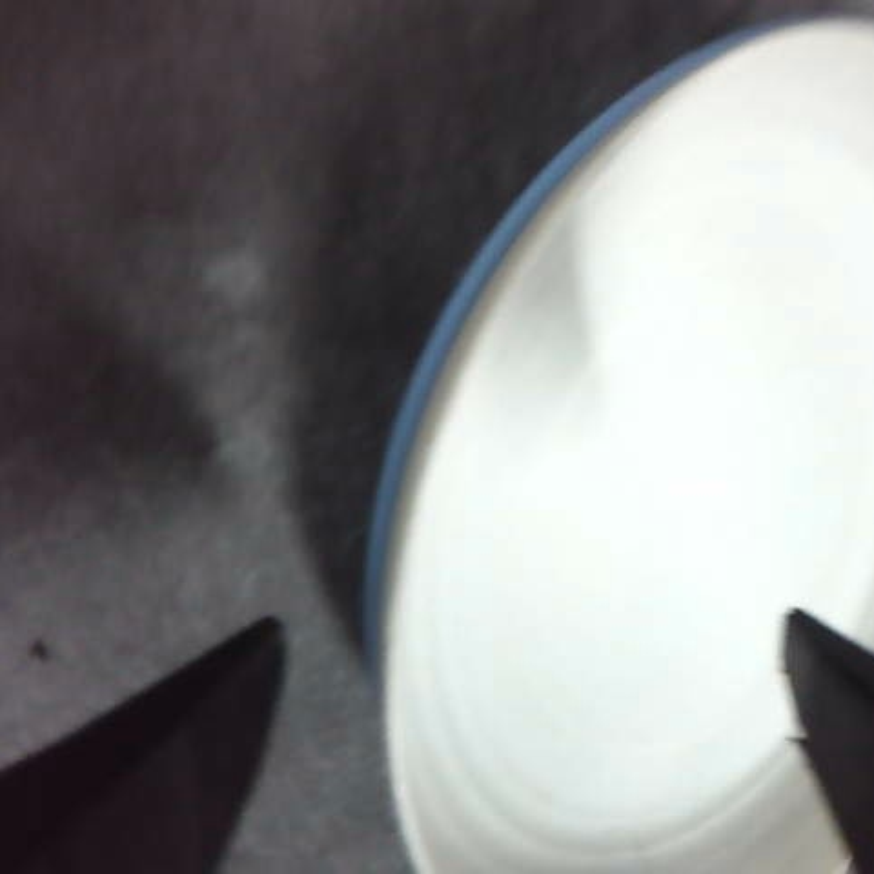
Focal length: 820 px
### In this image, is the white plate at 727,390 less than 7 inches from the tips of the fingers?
yes

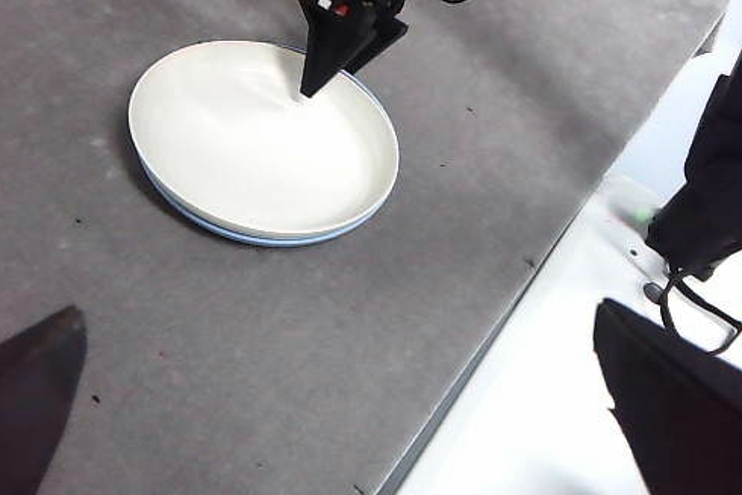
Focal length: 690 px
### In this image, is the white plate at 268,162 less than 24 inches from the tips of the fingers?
yes

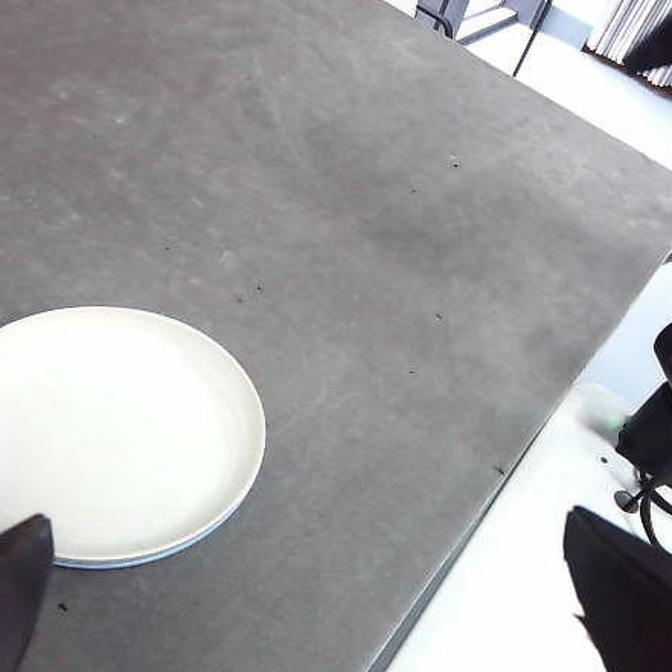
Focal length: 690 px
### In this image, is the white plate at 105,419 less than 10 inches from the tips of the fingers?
no

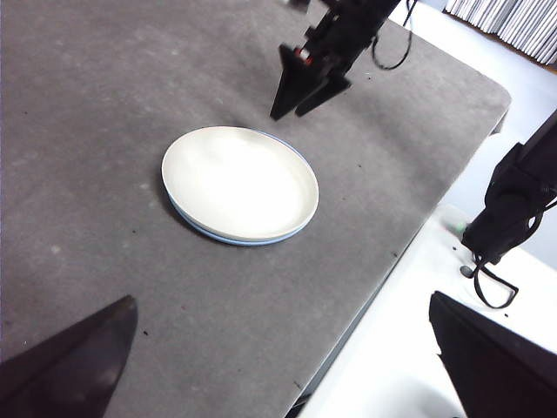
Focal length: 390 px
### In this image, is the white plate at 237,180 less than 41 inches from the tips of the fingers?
yes

